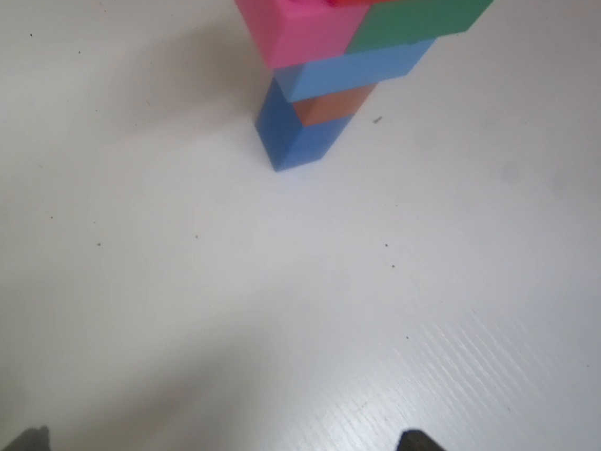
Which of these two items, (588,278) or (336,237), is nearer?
(336,237)

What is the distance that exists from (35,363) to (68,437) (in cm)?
3.0

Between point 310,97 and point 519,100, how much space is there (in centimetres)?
19.9

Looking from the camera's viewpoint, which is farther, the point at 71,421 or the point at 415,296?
the point at 415,296

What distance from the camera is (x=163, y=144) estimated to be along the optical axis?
6.88 inches

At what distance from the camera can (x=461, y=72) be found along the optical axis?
0.924 feet

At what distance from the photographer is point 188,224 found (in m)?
0.17

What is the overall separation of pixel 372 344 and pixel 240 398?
7.0 centimetres

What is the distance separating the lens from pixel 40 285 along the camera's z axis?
0.13m

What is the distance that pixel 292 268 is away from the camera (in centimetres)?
17.8

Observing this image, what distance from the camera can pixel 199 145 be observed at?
0.599 ft

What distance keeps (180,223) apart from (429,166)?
15.4 centimetres

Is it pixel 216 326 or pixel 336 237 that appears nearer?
pixel 216 326

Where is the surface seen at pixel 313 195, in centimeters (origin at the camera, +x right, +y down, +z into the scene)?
(0.5, -1.5, 19.8)

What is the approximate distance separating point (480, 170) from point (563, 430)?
0.14m

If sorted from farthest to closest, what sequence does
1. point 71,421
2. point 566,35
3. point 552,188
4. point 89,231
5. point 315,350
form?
1. point 566,35
2. point 552,188
3. point 315,350
4. point 89,231
5. point 71,421

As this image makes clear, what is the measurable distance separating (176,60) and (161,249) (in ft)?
0.35

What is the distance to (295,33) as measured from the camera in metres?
0.12

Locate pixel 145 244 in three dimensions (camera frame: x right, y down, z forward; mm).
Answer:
(-72, 8, 153)

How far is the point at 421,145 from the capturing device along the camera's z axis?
0.24 m

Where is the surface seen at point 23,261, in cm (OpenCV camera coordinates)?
(-11.9, 1.4, 13.0)

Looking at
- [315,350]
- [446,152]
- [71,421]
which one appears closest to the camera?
[71,421]

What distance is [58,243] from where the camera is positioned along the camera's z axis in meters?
0.14
